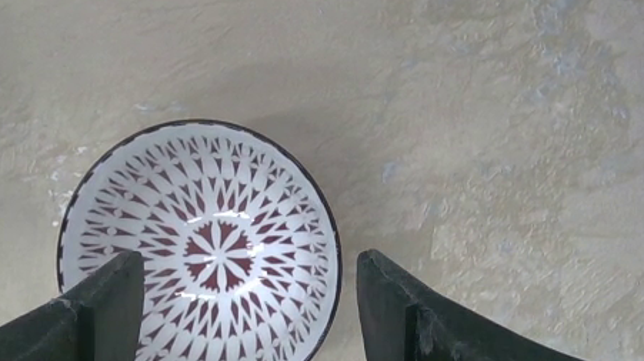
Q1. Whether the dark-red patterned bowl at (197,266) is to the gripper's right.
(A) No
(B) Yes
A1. A

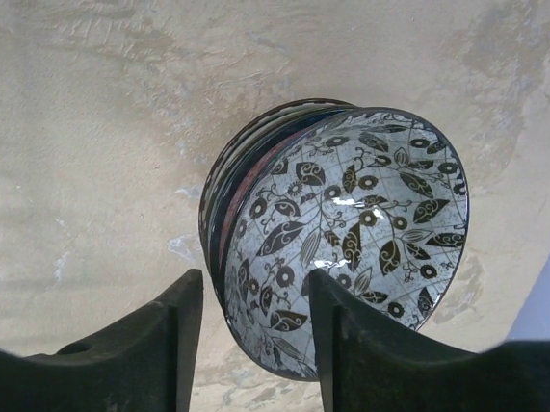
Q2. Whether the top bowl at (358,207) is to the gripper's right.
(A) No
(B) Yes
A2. B

